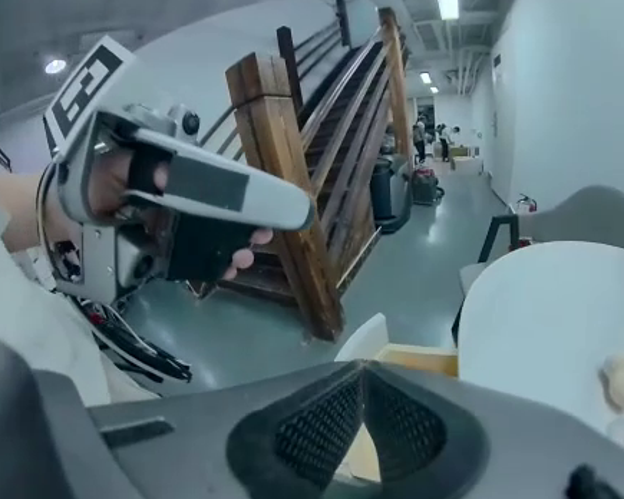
**Question:** Based on this photo, what's the distance between the spot at pixel column 301, row 347 and the spot at pixel column 379, row 235?
A) 90 cm
B) 127 cm
**Answer:** B)

**Question:** how far apart the spot at pixel column 271, row 364 and the spot at pixel column 270, row 251
A) 81 cm
B) 53 cm
**Answer:** A)

**Question:** Let me know the depth of the spot at pixel column 379, row 235.
A) 396 cm
B) 199 cm
**Answer:** B)

**Question:** From the camera, how far is the spot at pixel column 270, row 251?
A) 100 cm
B) 280 cm
C) 167 cm
D) 468 cm
**Answer:** C)

**Question:** Guess how far the spot at pixel column 301, row 347 is from the lens.
A) 79 cm
B) 274 cm
C) 181 cm
D) 120 cm
**Answer:** D)

**Question:** Tell me how far into the scene the spot at pixel column 241, row 194 sits, measured from the camera.
A) 2 cm
B) 11 cm
C) 3 cm
D) 6 cm
**Answer:** B)

**Question:** nearer the camera? the spot at pixel column 235, row 198 or the spot at pixel column 380, row 79
A) the spot at pixel column 380, row 79
B) the spot at pixel column 235, row 198
**Answer:** B)

**Question:** Estimate the real-world distance between the spot at pixel column 235, row 198 and the spot at pixel column 380, row 79.
A) 882 cm
B) 557 cm
C) 222 cm
D) 352 cm
**Answer:** C)

